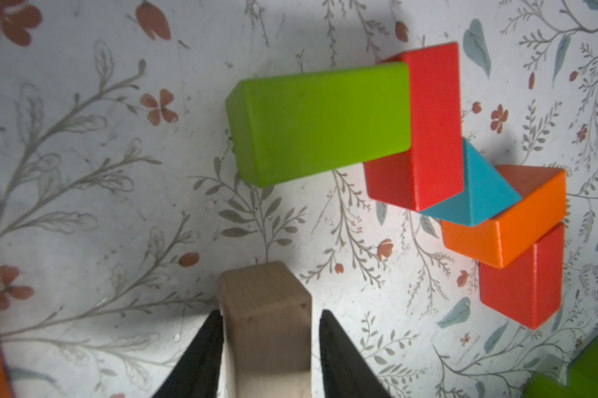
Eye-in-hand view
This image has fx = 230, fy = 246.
The light-blue wooden block near (488, 196) has a depth from the camera of 0.107 m.
With respect to the fingers, the orange brick near (497, 241) is located on the right.
Getting the TCP in line with the green brick near (312, 123) takes 0.013 m to the right and 0.073 m up.
